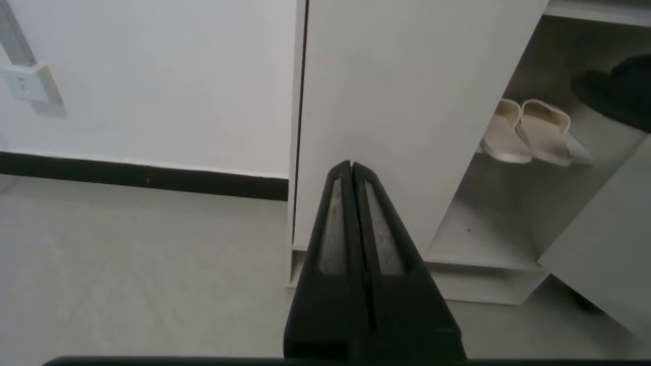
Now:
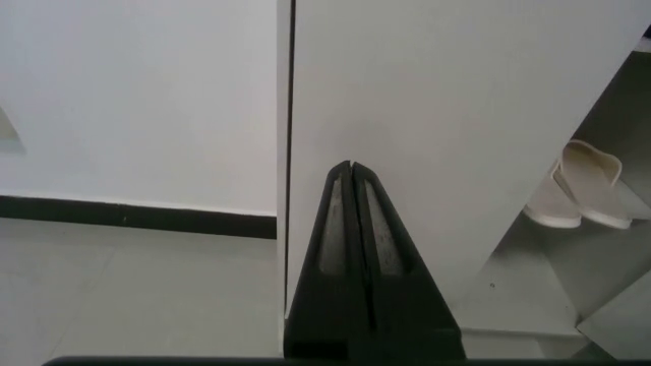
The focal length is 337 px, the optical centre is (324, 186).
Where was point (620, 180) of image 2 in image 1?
[569, 132]
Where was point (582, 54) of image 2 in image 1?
[514, 13]
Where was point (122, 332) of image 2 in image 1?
[152, 270]
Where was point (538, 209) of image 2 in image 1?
[497, 149]
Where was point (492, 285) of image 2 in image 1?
[469, 229]
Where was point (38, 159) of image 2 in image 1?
[76, 123]
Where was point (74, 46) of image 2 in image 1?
[119, 20]
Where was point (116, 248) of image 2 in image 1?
[142, 205]
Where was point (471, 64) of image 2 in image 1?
[438, 19]
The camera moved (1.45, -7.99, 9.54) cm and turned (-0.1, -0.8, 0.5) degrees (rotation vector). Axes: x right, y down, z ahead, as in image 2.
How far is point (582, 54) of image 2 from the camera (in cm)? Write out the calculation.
In image 1: (514, 13)
Lens distortion: small
Without the rotation = (514, 13) rotated by (0.1, 0.8, -0.5) degrees = (519, 9)
Parallax in x = 519 − 582 = -63 px
Pixels from centre = 519 − 324 = 195 px
Depth = (focal length × move right − pixels from centre × move ahead) / parallax = (337 × 1.45 − 195 × 9.54) / (-63) = (488.65 − 1860.3) / (-63) = -1371.65 / (-63) = 21.8 cm
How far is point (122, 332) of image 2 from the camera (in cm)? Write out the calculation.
In image 1: (152, 270)
Lens distortion: small
Without the rotation = (152, 270) rotated by (0.1, 0.8, -0.5) degrees = (159, 270)
Parallax in y = 270 − 332 = -62 px
Pixels from centre = 270 − 186 = 84 px
Depth = (focal length × move down − pixels from centre × move ahead) / parallax = (337 × (-7.99) − 84 × 9.54) / (-62) = (-2692.63 − 801.36) / (-62) = -3493.99 / (-62) = 56.4 cm
